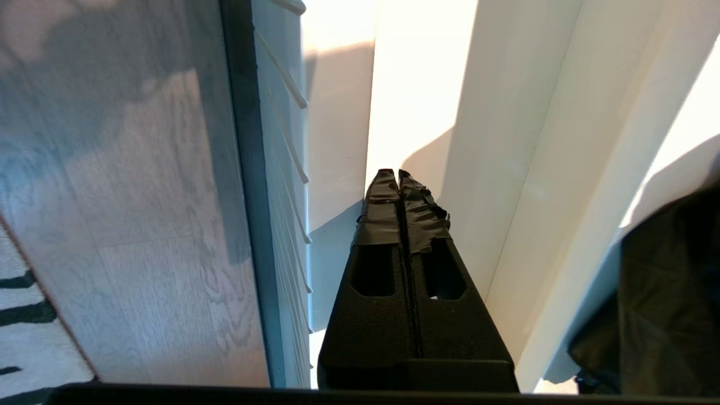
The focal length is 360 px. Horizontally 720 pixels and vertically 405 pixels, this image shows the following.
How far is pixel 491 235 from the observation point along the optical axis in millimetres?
311

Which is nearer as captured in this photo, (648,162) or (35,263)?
(648,162)

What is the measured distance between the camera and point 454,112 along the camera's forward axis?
0.794 feet

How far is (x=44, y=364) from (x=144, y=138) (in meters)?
0.43

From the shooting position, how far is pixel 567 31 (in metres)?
0.23

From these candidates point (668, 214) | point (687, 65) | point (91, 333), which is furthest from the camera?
point (91, 333)

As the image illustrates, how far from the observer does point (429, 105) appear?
23.4cm

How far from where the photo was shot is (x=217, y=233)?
0.57m

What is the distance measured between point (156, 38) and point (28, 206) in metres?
0.28

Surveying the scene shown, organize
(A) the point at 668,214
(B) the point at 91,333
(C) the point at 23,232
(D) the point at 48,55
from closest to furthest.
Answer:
(A) the point at 668,214
(D) the point at 48,55
(C) the point at 23,232
(B) the point at 91,333

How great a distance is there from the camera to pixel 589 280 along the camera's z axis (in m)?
0.18

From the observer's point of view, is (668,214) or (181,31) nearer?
(668,214)

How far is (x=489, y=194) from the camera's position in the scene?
0.942 ft

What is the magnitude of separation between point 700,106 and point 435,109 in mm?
132

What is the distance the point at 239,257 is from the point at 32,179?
286mm

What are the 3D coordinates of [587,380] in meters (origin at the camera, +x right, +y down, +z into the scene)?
(0.125, 0.098, 0.199)

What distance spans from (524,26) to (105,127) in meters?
0.47

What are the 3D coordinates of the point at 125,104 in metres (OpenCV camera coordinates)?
(-0.287, -0.120, 0.434)

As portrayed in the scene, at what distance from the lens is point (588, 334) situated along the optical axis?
0.19 metres

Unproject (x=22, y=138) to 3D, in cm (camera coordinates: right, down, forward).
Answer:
(-39.7, -7.7, 41.7)

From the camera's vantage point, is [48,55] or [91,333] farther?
[91,333]

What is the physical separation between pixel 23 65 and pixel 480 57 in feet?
1.54

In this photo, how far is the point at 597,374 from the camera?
7.07 inches
